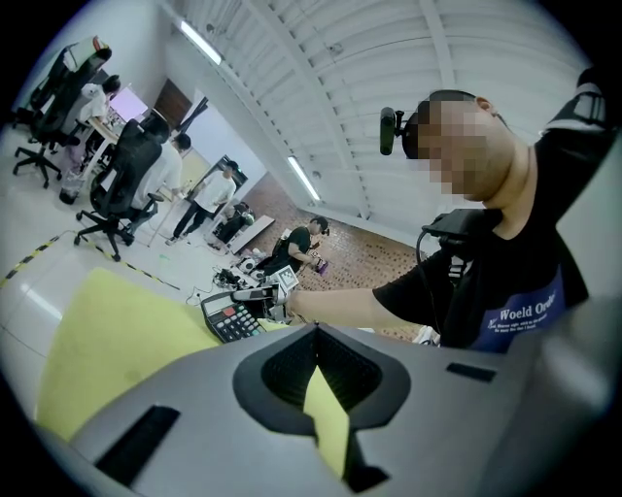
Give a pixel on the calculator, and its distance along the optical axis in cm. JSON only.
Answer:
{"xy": [232, 316], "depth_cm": 29.8}

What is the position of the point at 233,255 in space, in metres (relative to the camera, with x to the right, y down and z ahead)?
(-2.410, 0.194, 4.092)

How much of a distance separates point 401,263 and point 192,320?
9.286 ft

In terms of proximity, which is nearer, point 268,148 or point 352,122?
point 352,122

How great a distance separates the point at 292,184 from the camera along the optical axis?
3947 millimetres

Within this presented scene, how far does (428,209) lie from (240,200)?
27.465 feet

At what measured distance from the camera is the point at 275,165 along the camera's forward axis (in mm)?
3424

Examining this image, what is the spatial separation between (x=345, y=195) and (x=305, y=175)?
3.496 feet

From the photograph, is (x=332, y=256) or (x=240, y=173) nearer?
(x=332, y=256)

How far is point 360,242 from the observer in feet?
9.935

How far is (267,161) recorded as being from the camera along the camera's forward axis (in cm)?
330.9

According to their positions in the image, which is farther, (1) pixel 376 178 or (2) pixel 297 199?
(2) pixel 297 199

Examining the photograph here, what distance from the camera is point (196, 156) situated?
137.91 inches

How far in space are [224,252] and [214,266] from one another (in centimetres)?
135.9

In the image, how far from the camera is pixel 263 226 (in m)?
4.855

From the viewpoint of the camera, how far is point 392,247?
2.635 m

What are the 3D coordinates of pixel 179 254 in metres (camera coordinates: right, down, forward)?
(-2.012, 0.082, 1.745)

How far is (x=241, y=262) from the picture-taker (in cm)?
347.3
